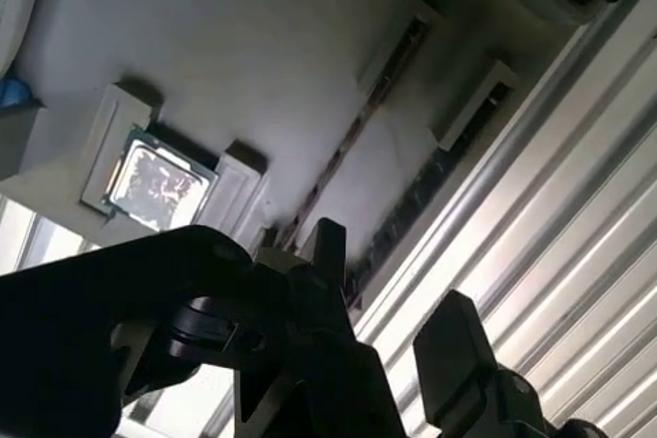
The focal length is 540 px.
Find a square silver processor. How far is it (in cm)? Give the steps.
Position in the image: (155, 184)
Edges: (118, 163), (198, 208)
Size in pixels = sqrt((198 - 118)^2 + (208 - 163)^2) = 92 px
Actual size ≈ 3.5 cm
Depth = focal length * actual size / size in pixels = 540 * 3.5 / 92 = 20.5 cm
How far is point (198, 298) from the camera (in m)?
0.09
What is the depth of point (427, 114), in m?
0.21
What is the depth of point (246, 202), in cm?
22.5
